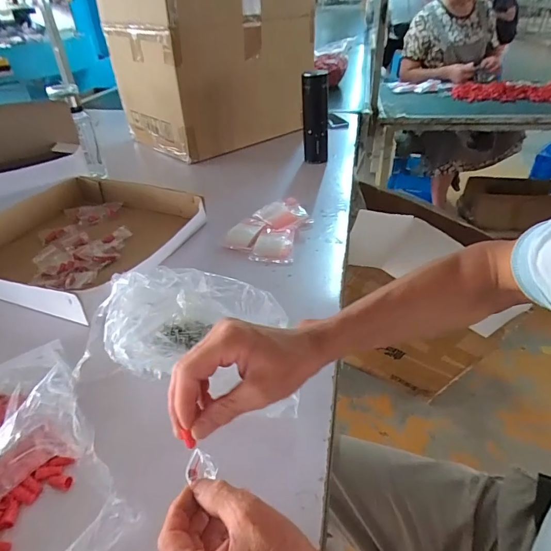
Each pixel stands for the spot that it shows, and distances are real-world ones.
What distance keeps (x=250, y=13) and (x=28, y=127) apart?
696 mm

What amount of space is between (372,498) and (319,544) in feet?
0.560

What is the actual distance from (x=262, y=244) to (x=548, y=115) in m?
1.460

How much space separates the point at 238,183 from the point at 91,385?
875mm

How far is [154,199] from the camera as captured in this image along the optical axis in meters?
0.838

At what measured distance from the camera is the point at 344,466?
19.27 inches

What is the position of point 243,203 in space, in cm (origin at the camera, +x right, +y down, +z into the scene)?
(-11.2, -25.2, 132.4)

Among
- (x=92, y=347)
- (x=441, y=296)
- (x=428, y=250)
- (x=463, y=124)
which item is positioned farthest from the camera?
(x=463, y=124)

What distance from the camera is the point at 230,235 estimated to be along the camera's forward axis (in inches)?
28.07

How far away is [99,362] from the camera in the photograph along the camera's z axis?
0.492 meters

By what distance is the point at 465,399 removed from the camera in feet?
4.413

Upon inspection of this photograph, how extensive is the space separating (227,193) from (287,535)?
3.649 ft

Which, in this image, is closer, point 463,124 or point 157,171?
point 157,171

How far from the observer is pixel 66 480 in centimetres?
37.2

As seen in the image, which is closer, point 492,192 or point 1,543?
point 1,543

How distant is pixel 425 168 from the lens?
2.436 metres

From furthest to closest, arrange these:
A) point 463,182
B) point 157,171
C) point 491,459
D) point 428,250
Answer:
point 463,182 > point 157,171 > point 491,459 > point 428,250

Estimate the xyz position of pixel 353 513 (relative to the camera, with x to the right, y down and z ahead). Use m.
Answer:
(0.095, 0.292, 0.467)

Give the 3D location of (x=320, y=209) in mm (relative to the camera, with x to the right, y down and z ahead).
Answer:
(97, -144, 827)

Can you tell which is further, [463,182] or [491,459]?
[463,182]

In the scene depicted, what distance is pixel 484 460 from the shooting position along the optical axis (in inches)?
45.56

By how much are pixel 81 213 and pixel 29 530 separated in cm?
65.4

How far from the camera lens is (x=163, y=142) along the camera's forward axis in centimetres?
118.2
